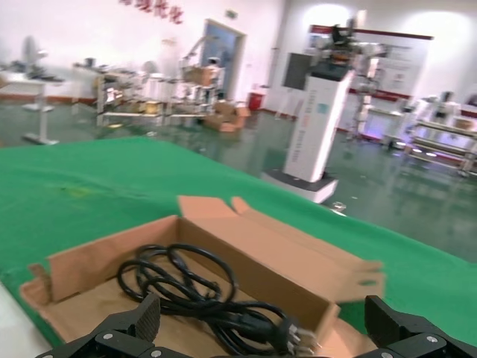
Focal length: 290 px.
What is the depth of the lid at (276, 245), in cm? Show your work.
True span ~ 30.6 cm
Edge pixels: (178, 200), (381, 294)
Apparent span = sqrt((381 - 178)**2 + (294 - 200)**2) = 224 px
Depth = focal length * true span / apparent span = 290 * 30.6 / 224 = 39.6 cm
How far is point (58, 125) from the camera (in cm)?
366.2
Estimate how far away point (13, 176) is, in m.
0.548
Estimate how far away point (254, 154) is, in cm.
395.0
